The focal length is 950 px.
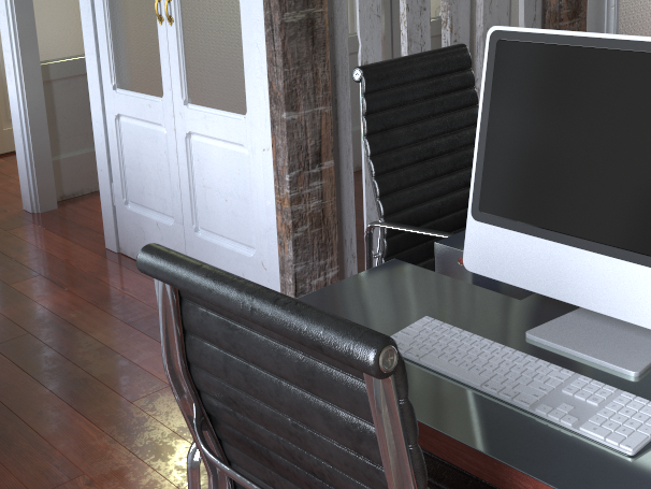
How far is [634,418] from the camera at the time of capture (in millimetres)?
1333

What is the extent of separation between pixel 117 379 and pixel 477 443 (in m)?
1.93

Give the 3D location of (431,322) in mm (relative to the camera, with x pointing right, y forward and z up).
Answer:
(173, 1615, -127)

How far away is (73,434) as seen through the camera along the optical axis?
2741 mm

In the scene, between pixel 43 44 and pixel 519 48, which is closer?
pixel 519 48

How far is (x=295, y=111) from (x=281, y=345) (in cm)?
157

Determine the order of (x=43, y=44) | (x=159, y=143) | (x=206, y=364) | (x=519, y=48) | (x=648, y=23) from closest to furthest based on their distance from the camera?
1. (x=206, y=364)
2. (x=519, y=48)
3. (x=159, y=143)
4. (x=648, y=23)
5. (x=43, y=44)

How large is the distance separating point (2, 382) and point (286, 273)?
3.35 feet

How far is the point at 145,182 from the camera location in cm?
379

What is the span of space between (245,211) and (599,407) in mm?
2104

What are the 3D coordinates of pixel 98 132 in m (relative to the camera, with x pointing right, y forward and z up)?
(-0.96, 3.93, 0.47)

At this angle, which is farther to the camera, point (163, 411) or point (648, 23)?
point (648, 23)

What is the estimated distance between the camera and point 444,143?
100 inches

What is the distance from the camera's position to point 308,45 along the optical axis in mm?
2586

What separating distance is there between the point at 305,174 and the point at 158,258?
5.00 feet

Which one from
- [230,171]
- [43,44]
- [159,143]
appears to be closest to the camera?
[230,171]

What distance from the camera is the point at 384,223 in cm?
233

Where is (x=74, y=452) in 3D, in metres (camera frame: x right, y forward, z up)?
(-0.69, 2.65, -0.57)

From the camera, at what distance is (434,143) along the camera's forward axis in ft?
8.30

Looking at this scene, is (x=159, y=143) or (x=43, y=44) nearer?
(x=159, y=143)

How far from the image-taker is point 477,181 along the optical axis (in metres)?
1.63

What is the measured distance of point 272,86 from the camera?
2593 millimetres

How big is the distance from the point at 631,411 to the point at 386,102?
1232mm
